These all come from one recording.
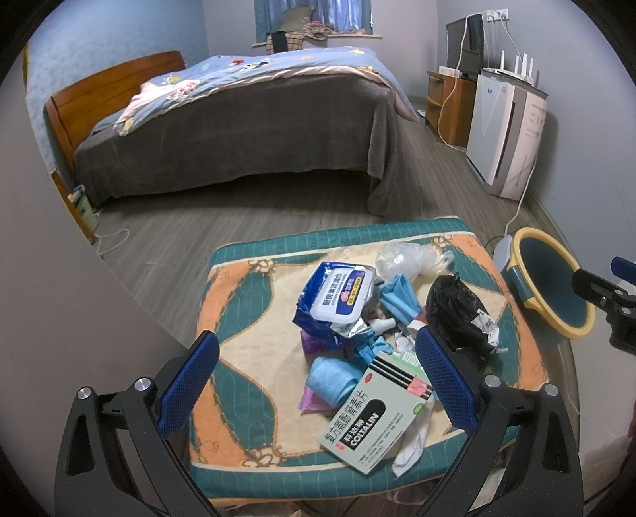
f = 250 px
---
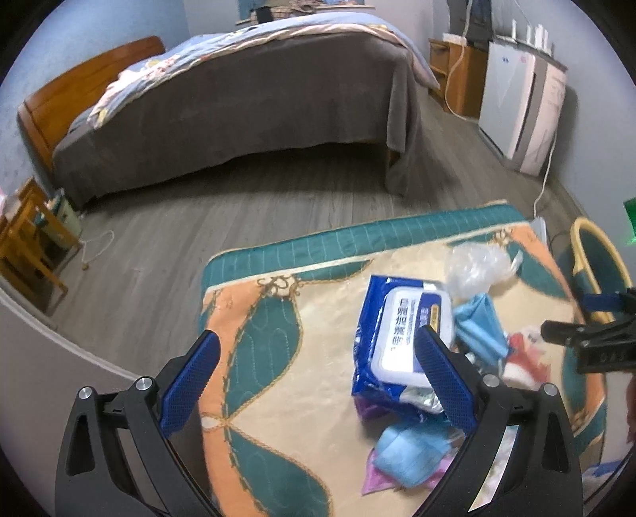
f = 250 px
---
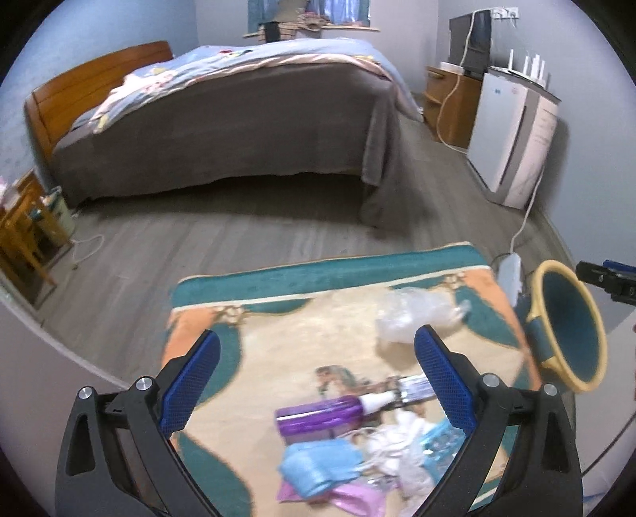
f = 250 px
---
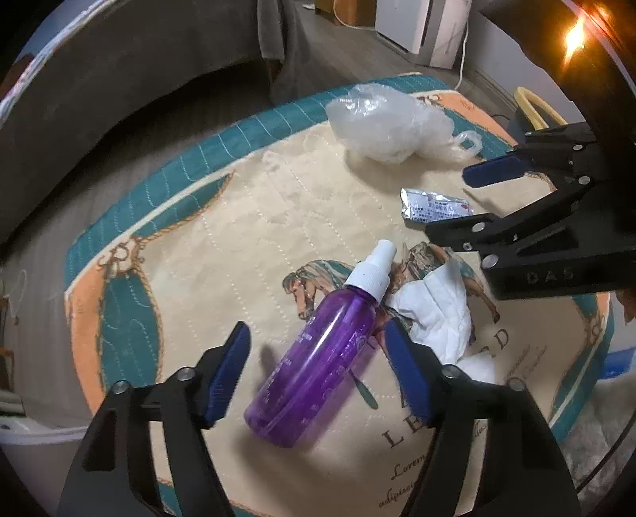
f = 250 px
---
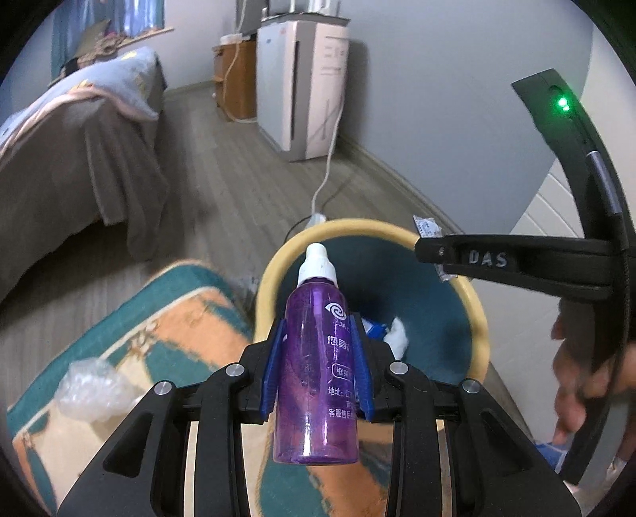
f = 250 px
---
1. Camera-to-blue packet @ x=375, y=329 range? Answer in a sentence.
In this image, the depth of the blue packet @ x=375, y=329 is roughly 378mm.
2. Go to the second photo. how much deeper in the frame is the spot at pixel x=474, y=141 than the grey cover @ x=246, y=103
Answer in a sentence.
Behind the grey cover @ x=246, y=103, at a greater camera distance, sits the spot at pixel x=474, y=141, by 347mm.
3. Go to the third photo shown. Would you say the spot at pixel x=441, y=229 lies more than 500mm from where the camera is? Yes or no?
Yes
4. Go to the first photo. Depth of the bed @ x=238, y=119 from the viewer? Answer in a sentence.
The bed @ x=238, y=119 has a depth from the camera of 740mm.
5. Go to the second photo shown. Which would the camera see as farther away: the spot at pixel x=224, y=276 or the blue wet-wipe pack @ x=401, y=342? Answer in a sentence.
Between the spot at pixel x=224, y=276 and the blue wet-wipe pack @ x=401, y=342, the one lying at greater depth is the spot at pixel x=224, y=276.
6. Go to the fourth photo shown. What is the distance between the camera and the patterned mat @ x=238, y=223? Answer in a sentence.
The distance between the camera and the patterned mat @ x=238, y=223 comes out to 161mm.
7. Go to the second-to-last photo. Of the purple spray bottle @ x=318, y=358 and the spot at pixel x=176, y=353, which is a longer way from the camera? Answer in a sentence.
For the purple spray bottle @ x=318, y=358 versus the spot at pixel x=176, y=353, the deeper object is the spot at pixel x=176, y=353.
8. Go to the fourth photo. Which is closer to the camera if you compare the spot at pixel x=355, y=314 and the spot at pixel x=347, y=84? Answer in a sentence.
Comparing the spot at pixel x=355, y=314 and the spot at pixel x=347, y=84, the smaller distance from the camera belongs to the spot at pixel x=355, y=314.
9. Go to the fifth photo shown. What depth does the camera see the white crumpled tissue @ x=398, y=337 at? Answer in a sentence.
The distance between the lens and the white crumpled tissue @ x=398, y=337 is 364mm.
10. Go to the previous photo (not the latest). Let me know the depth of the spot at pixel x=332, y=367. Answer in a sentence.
In camera coordinates, the spot at pixel x=332, y=367 has a depth of 108mm.
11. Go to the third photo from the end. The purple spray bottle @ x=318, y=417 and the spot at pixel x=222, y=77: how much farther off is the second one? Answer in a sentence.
Seen from the camera, the spot at pixel x=222, y=77 lies further off than the purple spray bottle @ x=318, y=417 by about 331mm.
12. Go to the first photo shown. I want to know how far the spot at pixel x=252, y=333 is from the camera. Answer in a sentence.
The distance between the lens and the spot at pixel x=252, y=333 is 330mm.
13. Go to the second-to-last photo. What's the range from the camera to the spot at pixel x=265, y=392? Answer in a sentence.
The camera is separated from the spot at pixel x=265, y=392 by 104mm.
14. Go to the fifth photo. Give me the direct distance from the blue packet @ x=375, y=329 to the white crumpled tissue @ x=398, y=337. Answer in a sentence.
A string stretched from the blue packet @ x=375, y=329 to the white crumpled tissue @ x=398, y=337 would measure 42mm.
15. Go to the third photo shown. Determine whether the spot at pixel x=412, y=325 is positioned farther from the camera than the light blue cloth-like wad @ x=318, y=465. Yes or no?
Yes
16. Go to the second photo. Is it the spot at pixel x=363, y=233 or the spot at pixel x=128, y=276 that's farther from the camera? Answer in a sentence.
Comparing the spot at pixel x=363, y=233 with the spot at pixel x=128, y=276, the object at greater depth is the spot at pixel x=128, y=276.
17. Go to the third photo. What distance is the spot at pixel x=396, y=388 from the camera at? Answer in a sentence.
The scene depth at the spot at pixel x=396, y=388 is 246mm.
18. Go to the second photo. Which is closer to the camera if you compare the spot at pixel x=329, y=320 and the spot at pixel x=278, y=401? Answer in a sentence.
Of the spot at pixel x=329, y=320 and the spot at pixel x=278, y=401, the lower depth value goes to the spot at pixel x=278, y=401.
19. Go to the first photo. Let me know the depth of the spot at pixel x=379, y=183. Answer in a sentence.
The range from the camera to the spot at pixel x=379, y=183 is 817mm.
